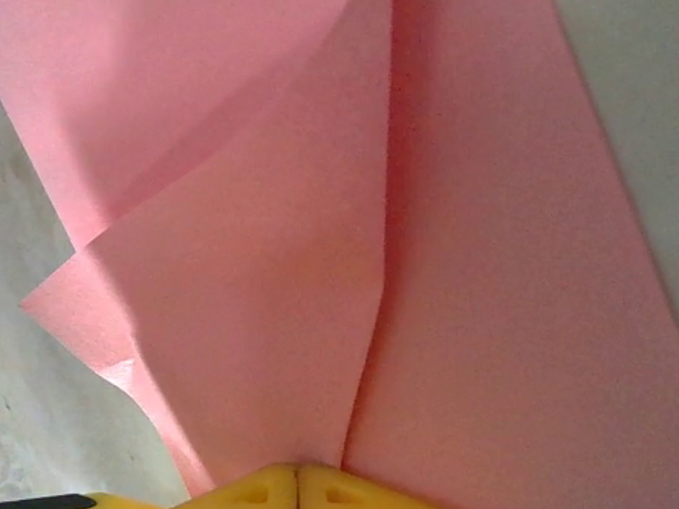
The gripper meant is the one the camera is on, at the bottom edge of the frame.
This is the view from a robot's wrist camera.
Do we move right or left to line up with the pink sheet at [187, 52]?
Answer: left
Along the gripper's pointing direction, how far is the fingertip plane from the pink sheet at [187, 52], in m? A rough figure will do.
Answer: 0.02
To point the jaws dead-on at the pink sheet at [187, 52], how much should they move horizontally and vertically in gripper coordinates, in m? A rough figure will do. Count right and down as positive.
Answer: -0.01, -0.06
